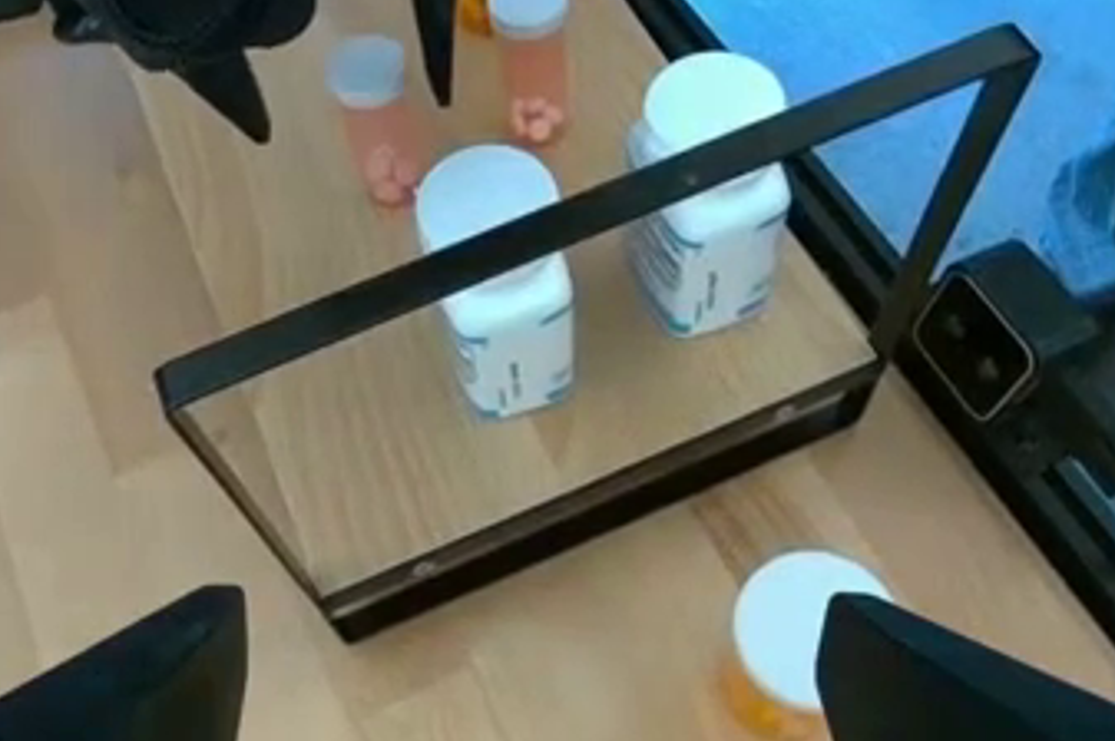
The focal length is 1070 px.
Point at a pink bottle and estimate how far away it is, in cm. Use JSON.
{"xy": [368, 64], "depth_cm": 35.1}
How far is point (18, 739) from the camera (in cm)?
7.2
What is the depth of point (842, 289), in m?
0.409
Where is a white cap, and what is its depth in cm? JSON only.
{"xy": [779, 616], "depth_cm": 29.8}
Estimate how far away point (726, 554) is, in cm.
37.6
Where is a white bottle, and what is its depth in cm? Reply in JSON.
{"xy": [491, 183], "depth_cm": 29.7}
